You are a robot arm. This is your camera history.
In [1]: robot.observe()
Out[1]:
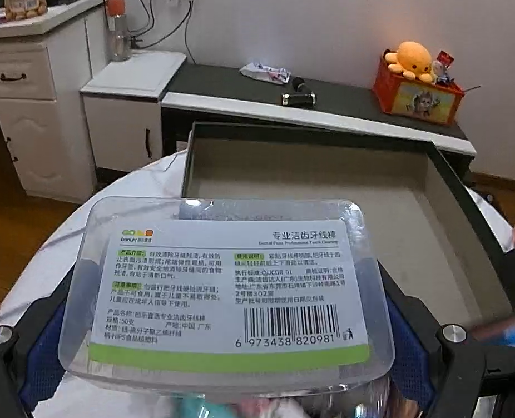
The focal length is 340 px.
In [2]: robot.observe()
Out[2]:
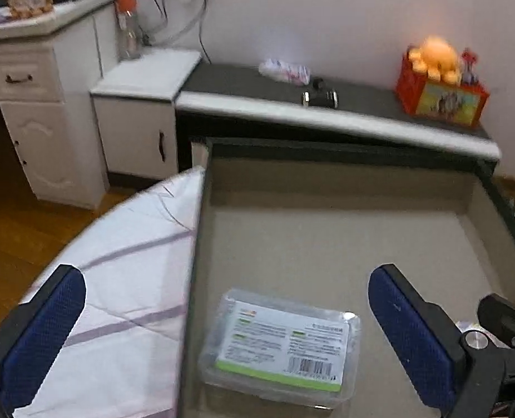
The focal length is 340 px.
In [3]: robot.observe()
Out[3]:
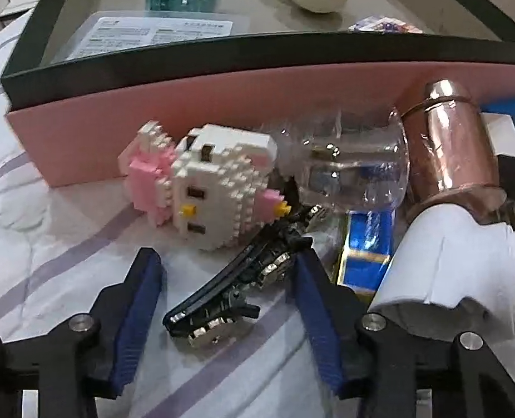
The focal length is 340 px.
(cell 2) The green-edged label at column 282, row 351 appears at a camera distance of 7 inches.
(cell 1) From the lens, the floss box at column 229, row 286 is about 3 inches away.
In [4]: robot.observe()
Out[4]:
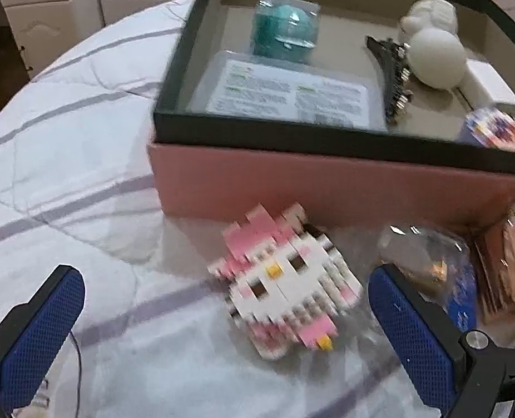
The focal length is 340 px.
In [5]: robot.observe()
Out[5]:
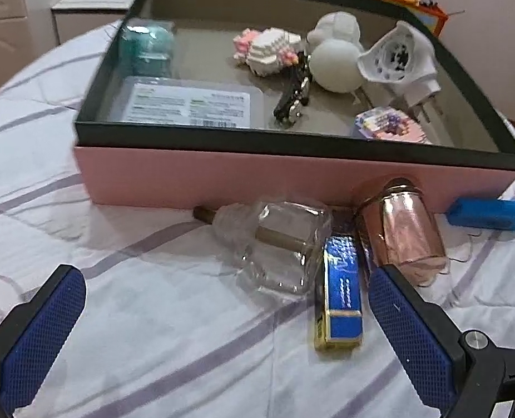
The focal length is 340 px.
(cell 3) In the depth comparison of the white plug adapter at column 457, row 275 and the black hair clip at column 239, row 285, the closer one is the white plug adapter.
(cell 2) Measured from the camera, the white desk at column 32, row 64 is 30 inches away.
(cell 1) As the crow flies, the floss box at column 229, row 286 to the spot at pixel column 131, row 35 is 58 inches.
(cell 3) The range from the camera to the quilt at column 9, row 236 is 5 inches.
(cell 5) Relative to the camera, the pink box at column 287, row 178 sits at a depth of 7 inches.
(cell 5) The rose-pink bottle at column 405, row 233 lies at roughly 6 inches from the camera.
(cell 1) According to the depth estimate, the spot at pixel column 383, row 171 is 15 inches from the camera.
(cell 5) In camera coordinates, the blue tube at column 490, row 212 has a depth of 8 inches.
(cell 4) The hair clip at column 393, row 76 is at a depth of 8 inches.
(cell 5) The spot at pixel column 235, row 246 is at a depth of 7 inches.
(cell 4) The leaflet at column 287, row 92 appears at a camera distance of 6 inches.
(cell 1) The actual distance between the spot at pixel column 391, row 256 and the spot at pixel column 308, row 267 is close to 10 inches.
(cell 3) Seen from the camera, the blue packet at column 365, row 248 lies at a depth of 5 inches.
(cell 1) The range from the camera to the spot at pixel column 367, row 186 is 15 inches.
